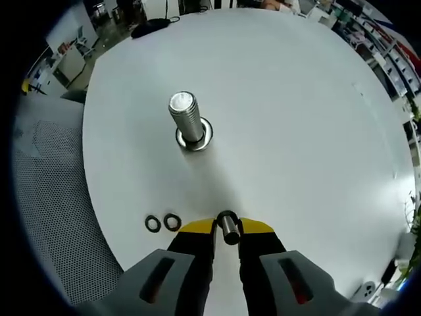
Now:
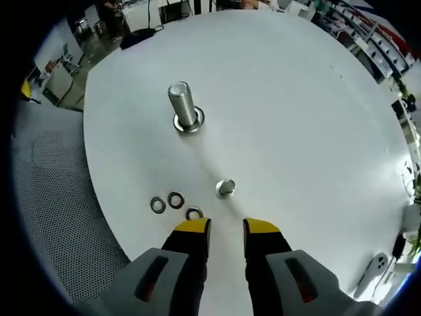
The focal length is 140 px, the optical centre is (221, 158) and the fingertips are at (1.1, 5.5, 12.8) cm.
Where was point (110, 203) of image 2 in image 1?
[105, 211]
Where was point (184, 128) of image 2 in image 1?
[188, 144]
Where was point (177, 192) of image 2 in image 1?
[175, 214]
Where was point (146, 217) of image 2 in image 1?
[140, 233]
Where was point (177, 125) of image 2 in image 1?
[181, 140]
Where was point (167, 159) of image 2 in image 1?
[167, 176]
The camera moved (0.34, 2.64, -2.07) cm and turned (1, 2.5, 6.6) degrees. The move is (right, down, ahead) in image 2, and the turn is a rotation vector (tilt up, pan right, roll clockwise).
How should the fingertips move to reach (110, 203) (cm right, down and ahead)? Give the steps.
In image 1: (105, 211)
Lens distortion: too large to triangulate
Estimated depth ≈ 13.6 cm
Right of the camera ≈ -14.8 cm
Down from the camera ≈ 6.0 cm
Offset = (right, down, depth) - fingertips = (-14.8, 6.0, 13.6) - (1.1, 5.5, 12.8) = (-15.9, 0.5, 0.8) cm
Between the fingers? no
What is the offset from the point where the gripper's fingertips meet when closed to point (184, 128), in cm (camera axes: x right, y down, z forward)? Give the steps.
In image 1: (188, 144)
Lens distortion: small
With the camera's turn undone = (188, 144) rotated by (-1, -2.5, -6.6) degrees = (180, 151)
Parallax in y = 151 - 128 = 23 px
Pixels from centre = 151 - 158 = -7 px
Depth = (focal length · move down - pixels from centre · move ahead) / parallax = (140 · 2.64 - (-7) · (-2.07)) / 23 = (369.6 - 14.49) / 23 = 355.11 / 23 = 15.4 cm
Right of the camera = (x - centre x) · depth / focal length = (184 - 221) · 15.4 / 140 = -4.1 cm
Down from the camera = (y - centre y) · depth / focal length = (128 - 158) · 15.4 / 140 = -3.3 cm
Offset = (right, down, depth) - fingertips = (-4.1, -3.3, 15.4) - (1.1, 5.5, 12.8) = (-5.2, -8.8, 2.6) cm
Between the fingers? no
